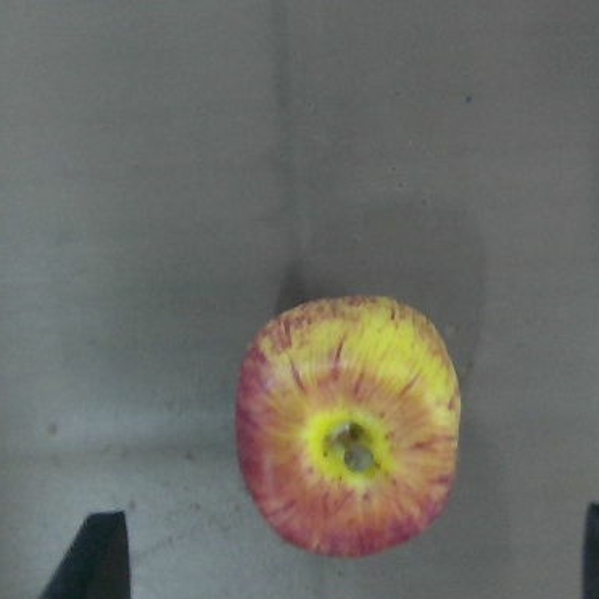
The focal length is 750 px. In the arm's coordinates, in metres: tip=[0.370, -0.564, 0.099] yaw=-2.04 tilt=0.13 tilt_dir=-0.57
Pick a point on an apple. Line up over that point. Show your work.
Apple: at (348, 398)
Where the gripper would land: (342, 487)
Offset right in the picture: about 0.002 m
Offset up in the picture: about 0.023 m
Picture right, in the arm's axes = (cos(yaw), sin(yaw)) = (cos(-2.04), sin(-2.04)) = (-0.452, -0.892)
Picture up, in the arm's axes = (-sin(yaw), cos(yaw)) = (0.892, -0.452)
Move = offset right * picture right + offset up * picture up = 0.002 * (-0.452, -0.892) + 0.023 * (0.892, -0.452) = (0.020, -0.012) m
Target = tip + move = (0.370, -0.564) + (0.020, -0.012) = (0.390, -0.576) m
Distance to move = sqrt(0.020^2 + (-0.012)^2) = 0.023 m
Lined up to begin with (within 0.02 m)? 0.023 >= 0.02, so no
